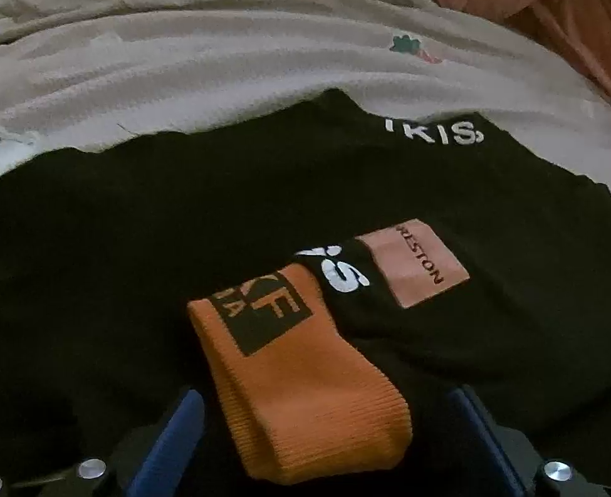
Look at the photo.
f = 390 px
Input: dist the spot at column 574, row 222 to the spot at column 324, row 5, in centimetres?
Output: 35.0cm
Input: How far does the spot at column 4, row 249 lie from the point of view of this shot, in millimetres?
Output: 138mm
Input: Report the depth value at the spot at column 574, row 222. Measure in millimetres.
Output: 236mm
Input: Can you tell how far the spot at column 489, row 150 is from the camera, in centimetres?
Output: 26.3cm
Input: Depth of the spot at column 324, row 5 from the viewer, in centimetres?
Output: 38.8cm
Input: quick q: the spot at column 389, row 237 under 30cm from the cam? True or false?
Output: true
